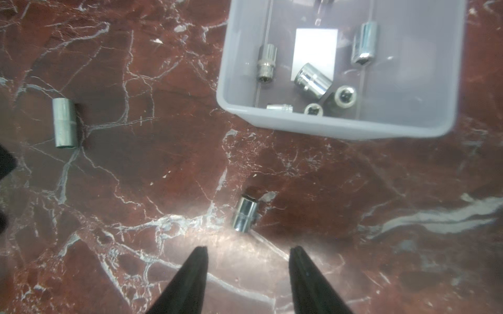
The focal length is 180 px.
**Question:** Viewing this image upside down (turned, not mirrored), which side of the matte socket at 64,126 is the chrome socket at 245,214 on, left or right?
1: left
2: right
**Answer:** 1

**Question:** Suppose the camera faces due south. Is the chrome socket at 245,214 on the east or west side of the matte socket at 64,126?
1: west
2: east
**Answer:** 1

